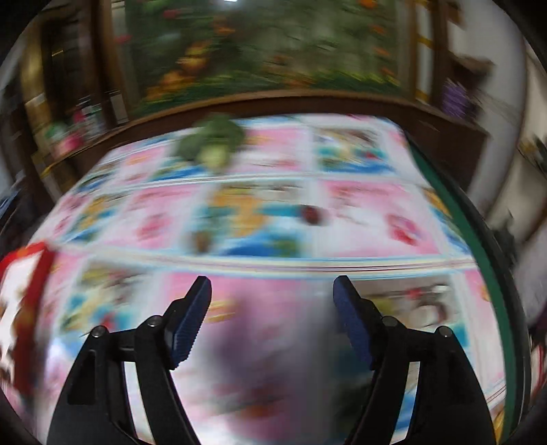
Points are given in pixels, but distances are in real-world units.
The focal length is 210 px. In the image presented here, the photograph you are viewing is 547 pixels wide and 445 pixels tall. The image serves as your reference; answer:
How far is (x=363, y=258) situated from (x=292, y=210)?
0.093 m

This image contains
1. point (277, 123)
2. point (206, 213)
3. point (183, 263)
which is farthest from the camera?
point (277, 123)

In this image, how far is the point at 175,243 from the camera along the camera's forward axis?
8.08 inches

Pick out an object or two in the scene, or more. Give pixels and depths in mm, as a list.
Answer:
- small dark red blob (311, 216): 218 mm

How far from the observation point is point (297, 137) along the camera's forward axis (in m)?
0.343

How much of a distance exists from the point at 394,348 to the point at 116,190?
44.1 centimetres

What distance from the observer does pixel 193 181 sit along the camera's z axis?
295mm

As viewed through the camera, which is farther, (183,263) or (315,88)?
(315,88)

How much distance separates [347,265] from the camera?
0.170 metres

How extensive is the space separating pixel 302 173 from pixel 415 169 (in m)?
0.198

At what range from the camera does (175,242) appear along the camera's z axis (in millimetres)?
207

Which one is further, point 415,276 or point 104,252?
point 104,252

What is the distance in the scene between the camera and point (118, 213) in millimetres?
262

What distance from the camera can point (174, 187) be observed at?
0.950ft

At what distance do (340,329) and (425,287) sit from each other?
0.290 ft

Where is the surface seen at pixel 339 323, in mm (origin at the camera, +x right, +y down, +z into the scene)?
(50, 70, 134)

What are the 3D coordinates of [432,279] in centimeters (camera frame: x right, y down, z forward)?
(14.6, 4.8, 14.5)

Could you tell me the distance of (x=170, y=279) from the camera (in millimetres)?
173
